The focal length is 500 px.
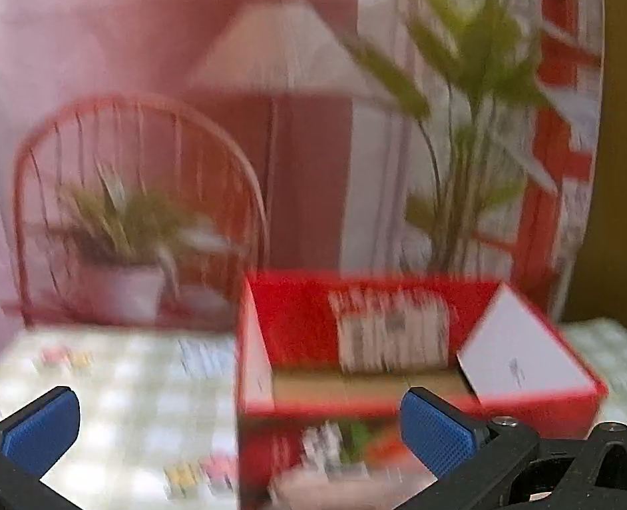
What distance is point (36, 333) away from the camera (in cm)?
60.5

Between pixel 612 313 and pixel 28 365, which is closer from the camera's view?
pixel 28 365

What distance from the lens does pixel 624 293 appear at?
77.4 cm

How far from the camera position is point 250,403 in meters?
0.326

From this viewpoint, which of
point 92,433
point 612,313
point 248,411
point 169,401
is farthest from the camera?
point 612,313

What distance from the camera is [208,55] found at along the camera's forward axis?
602mm

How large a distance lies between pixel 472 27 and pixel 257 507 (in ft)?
2.064

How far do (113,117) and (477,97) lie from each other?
1.665 feet

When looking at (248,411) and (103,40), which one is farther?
(103,40)

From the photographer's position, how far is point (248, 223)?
0.687 metres

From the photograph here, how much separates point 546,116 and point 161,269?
60.9 cm

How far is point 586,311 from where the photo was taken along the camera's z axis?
775 mm

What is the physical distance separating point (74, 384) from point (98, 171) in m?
0.306

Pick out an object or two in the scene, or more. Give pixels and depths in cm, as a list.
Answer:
- checked tablecloth (128, 411): 48.1 cm
- red open-topped box (363, 388): 54.6 cm

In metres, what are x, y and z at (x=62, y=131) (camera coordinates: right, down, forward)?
(-0.354, -0.183, 0.633)

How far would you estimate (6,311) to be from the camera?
0.744 metres

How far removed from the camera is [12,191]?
0.666 meters

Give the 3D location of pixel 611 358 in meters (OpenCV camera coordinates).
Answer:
(0.444, 0.143, 0.624)
